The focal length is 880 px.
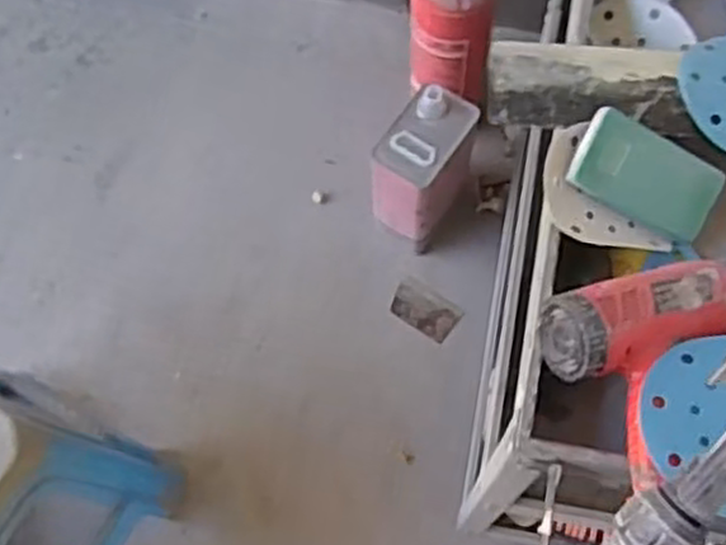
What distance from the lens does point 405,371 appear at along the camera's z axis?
1.455 metres

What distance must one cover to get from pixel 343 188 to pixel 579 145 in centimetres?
82.1

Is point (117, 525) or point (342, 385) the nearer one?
point (117, 525)

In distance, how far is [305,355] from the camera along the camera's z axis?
4.822 feet

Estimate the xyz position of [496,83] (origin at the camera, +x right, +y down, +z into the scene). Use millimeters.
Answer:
(123, -173, 827)

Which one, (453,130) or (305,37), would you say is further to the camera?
(305,37)

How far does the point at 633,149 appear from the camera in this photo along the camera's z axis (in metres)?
0.761

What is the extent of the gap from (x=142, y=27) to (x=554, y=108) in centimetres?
110.3

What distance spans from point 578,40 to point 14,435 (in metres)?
0.733

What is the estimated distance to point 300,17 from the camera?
5.426ft

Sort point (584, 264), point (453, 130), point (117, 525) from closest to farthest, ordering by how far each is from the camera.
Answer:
1. point (584, 264)
2. point (117, 525)
3. point (453, 130)

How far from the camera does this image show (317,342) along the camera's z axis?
58.14 inches

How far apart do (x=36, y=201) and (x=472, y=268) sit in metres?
0.785

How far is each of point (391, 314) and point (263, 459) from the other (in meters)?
0.324

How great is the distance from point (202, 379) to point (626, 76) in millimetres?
899

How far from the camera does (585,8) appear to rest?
0.864 metres

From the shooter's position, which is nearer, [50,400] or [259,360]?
[50,400]

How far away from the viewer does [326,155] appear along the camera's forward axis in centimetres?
158.9

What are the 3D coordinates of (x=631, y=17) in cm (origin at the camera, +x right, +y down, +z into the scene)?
(26.2, -24.8, 88.6)

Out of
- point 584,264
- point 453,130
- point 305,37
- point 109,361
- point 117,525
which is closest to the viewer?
point 584,264

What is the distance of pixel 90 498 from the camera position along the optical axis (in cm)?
121.7

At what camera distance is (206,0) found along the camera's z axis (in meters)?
1.688

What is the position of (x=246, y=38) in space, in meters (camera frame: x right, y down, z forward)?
(-0.215, -0.430, 1.662)
